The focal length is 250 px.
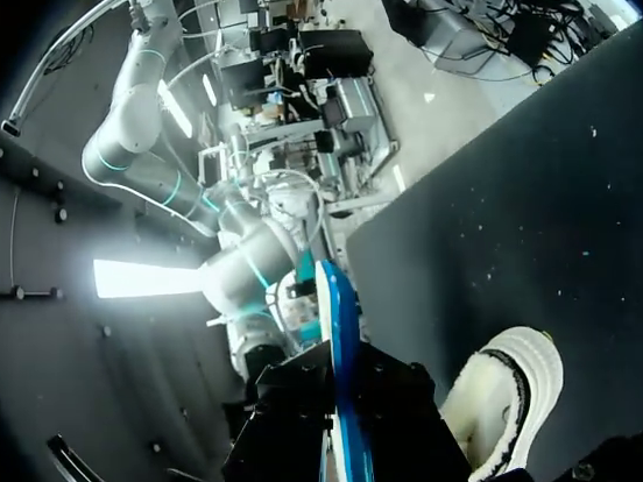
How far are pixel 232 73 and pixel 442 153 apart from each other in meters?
1.706

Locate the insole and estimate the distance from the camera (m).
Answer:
[339, 355], 0.089 m

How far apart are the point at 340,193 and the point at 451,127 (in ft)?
7.518

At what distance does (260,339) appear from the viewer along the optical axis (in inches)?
12.81

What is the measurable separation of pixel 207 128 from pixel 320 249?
481.2 centimetres

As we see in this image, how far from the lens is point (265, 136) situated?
1962 millimetres

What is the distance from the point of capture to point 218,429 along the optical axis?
302.5cm

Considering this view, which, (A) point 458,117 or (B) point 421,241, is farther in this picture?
(A) point 458,117

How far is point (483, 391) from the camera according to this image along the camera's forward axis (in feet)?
0.467

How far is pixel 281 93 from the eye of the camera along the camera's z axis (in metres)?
1.949

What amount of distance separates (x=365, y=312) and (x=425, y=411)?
2.053ft

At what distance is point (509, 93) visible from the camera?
0.550m

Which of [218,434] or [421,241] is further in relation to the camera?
[218,434]

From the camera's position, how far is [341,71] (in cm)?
171.5

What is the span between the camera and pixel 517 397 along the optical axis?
0.089 meters

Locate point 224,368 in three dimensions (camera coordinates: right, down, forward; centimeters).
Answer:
(-196.8, 244.9, 410.4)

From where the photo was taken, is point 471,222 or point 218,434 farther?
point 218,434

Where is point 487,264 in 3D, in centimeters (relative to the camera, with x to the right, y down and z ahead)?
(13.7, 1.8, 17.0)
